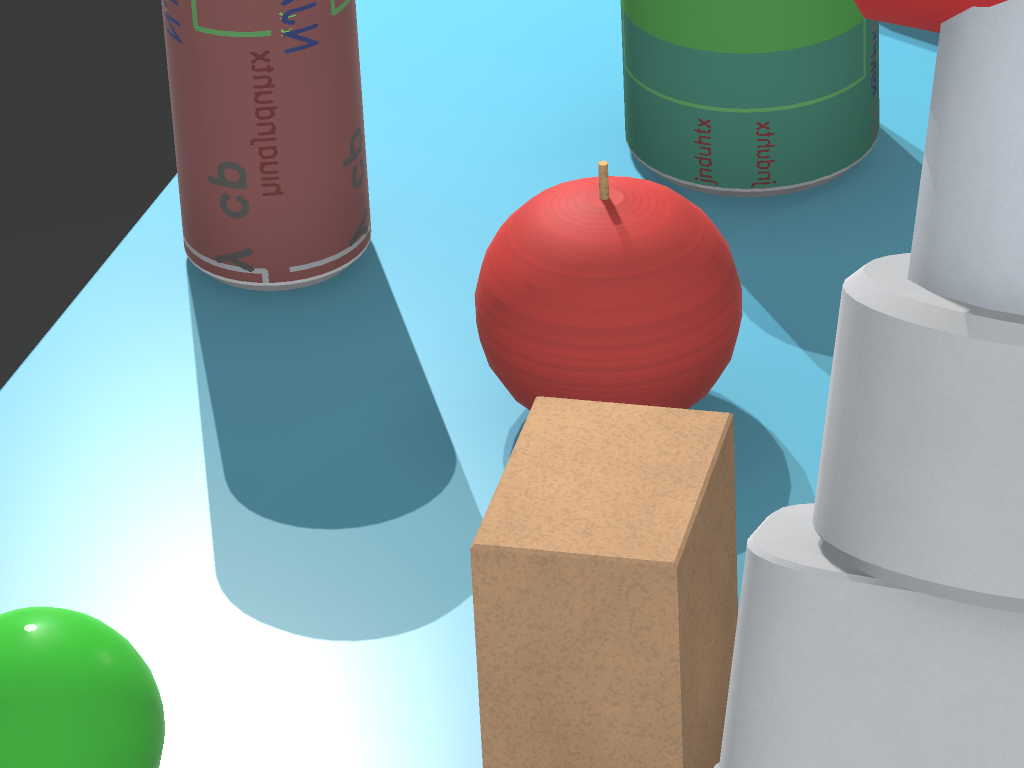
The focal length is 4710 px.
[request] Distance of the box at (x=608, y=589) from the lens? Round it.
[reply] 103 cm
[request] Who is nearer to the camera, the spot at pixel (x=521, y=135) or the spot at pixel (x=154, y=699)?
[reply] The spot at pixel (x=154, y=699)
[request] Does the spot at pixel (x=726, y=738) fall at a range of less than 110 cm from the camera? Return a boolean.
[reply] True
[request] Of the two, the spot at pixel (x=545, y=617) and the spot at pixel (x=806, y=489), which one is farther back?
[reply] The spot at pixel (x=806, y=489)
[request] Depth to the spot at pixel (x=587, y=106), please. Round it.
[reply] 140 cm
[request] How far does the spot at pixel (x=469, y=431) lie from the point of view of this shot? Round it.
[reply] 125 cm
